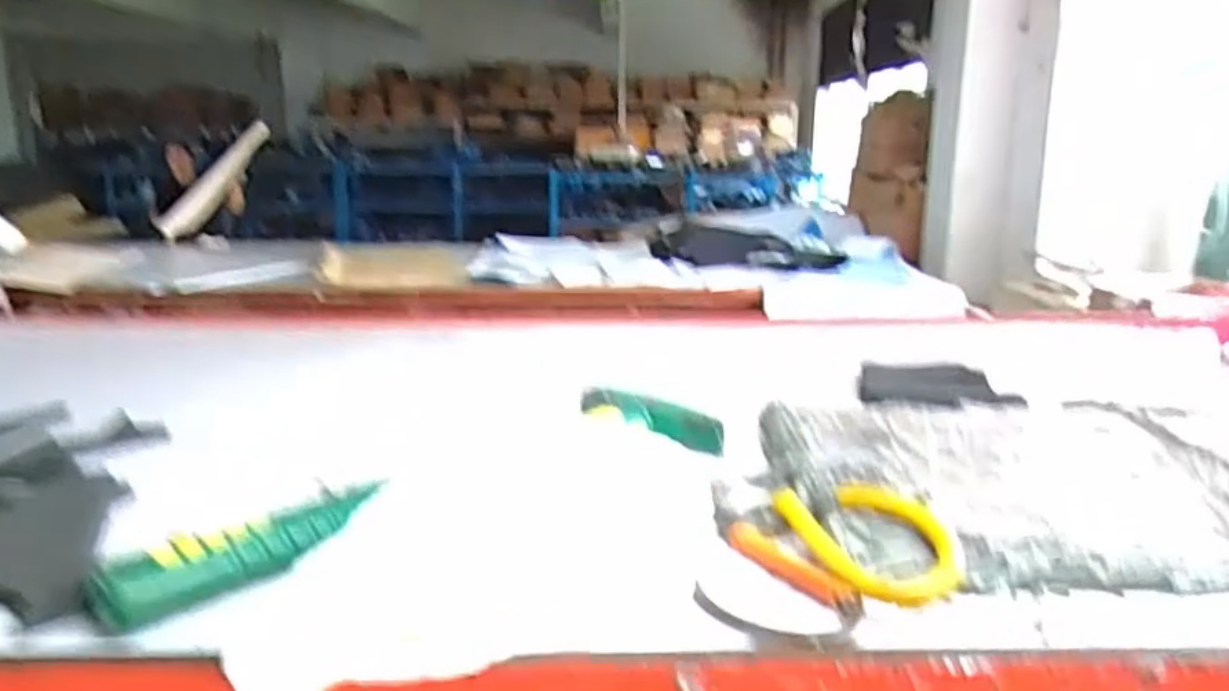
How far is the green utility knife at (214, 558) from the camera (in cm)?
33.1
